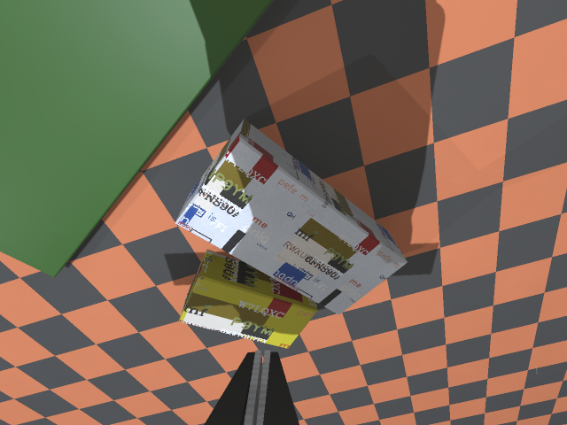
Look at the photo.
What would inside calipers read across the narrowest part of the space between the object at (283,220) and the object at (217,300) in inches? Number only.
0.3
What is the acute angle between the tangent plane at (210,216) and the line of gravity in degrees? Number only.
90
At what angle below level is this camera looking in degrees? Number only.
59
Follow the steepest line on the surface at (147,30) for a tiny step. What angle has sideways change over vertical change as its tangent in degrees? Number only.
90
